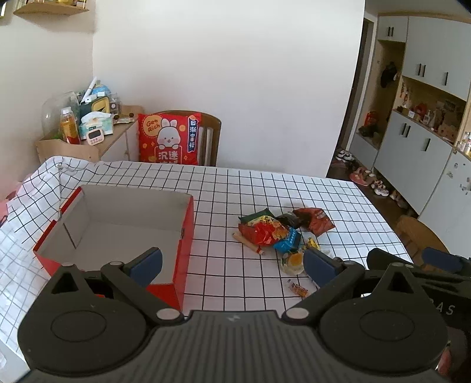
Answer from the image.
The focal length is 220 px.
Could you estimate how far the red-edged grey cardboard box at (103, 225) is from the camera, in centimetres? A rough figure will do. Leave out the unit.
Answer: 47
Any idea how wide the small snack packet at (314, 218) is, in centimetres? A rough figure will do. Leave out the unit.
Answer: 6
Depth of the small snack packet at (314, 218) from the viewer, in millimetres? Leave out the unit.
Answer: 512
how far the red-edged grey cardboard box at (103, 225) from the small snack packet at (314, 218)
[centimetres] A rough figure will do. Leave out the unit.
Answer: 52
